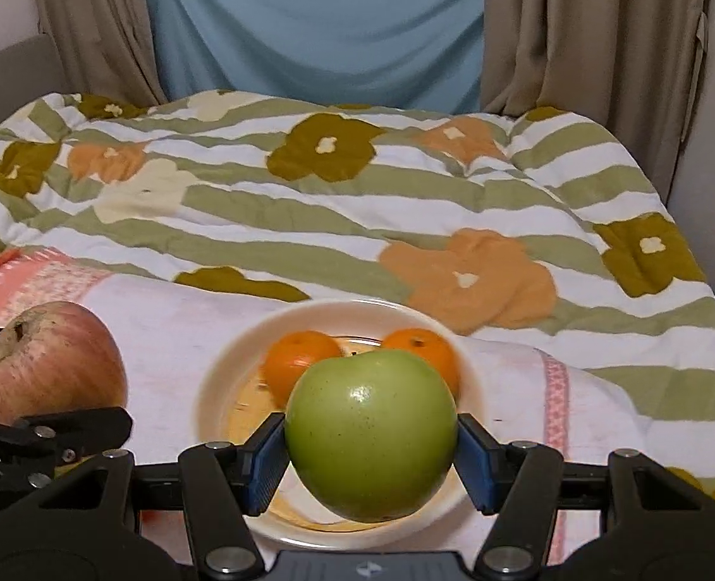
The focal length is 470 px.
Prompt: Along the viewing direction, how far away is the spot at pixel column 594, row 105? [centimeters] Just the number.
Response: 108.8

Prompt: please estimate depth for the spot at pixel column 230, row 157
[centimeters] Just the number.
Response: 103.5

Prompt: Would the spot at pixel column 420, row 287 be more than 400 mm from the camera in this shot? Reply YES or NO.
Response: YES

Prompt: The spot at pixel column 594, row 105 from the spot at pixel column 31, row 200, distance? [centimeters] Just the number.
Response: 147.0

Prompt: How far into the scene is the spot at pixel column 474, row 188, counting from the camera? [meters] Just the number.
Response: 0.848

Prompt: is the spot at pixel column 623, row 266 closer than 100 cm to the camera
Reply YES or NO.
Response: YES

